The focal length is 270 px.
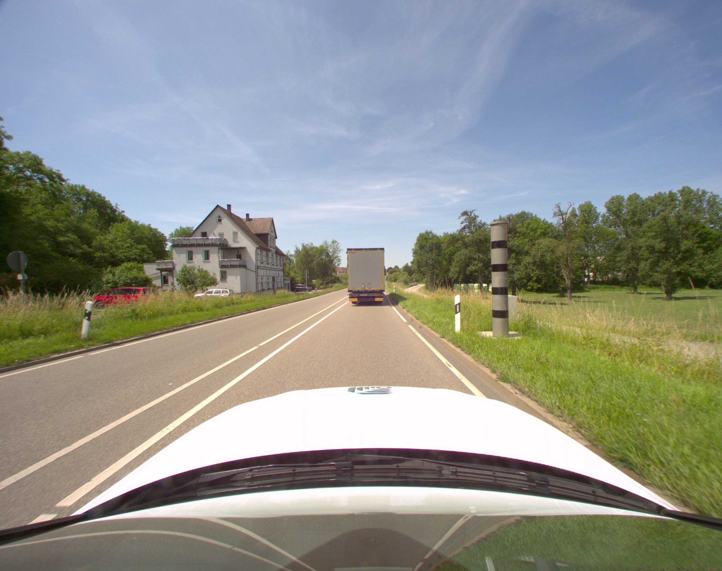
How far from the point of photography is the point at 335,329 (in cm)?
926

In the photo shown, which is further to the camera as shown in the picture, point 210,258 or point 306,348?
point 210,258

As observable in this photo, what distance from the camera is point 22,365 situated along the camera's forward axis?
524cm

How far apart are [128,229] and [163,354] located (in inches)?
3097

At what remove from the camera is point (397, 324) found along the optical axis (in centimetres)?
1016

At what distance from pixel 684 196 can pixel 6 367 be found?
10026cm

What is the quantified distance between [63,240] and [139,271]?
26.8 meters

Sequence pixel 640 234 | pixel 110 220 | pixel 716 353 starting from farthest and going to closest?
pixel 110 220 > pixel 640 234 > pixel 716 353

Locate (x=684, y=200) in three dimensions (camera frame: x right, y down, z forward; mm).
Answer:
(72573, -18622, 61508)

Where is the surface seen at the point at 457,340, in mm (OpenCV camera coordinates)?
(2104, 1291, 6228)

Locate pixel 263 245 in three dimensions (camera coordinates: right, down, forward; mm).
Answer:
(-17254, -6335, 45303)

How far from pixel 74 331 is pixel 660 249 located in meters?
59.3

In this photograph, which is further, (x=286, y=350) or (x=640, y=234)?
(x=640, y=234)

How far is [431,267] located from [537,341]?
50.8 metres

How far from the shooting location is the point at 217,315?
12.4 meters

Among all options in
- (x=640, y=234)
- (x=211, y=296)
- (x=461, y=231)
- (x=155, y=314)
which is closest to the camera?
(x=155, y=314)

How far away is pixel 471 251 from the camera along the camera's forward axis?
43482 millimetres

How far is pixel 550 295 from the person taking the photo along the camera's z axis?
53.8 metres

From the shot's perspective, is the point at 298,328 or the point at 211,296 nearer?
the point at 298,328

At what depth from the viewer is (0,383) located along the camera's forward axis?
4.44 metres

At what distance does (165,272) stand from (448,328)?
47595mm

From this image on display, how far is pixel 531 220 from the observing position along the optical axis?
2409 inches

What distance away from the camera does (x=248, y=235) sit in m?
41.8
